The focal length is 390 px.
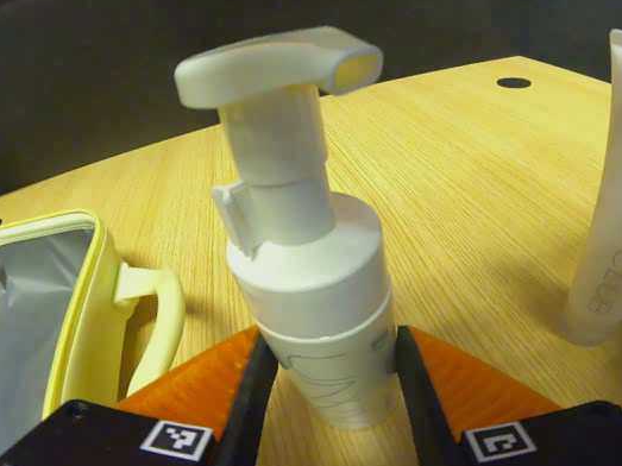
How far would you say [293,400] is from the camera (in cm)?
20.4

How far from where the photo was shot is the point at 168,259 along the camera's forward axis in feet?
1.077

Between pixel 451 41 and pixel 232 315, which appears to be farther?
pixel 451 41

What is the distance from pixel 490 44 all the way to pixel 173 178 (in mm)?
585

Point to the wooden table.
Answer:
[482,218]

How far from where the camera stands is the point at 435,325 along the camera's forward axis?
22.2 centimetres

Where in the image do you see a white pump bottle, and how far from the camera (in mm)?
[309, 265], 93 mm

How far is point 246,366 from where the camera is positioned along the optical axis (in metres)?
0.120

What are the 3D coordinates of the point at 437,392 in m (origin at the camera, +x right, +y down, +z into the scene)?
(0.035, 0.055, 0.099)

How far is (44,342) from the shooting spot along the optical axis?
25.1cm

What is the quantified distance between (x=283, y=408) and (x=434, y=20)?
24.13 inches

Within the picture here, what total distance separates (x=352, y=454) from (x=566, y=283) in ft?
0.599

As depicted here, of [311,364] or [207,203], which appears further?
[207,203]

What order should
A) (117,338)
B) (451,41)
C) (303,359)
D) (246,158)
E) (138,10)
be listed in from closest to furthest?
(246,158) → (303,359) → (117,338) → (138,10) → (451,41)

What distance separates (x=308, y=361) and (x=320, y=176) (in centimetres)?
7.3

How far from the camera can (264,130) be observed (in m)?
0.074

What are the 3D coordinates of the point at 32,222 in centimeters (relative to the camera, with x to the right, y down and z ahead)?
(-25.6, 0.1, 28.2)

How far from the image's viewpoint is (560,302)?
0.676 feet

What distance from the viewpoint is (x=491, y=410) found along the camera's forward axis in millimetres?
85
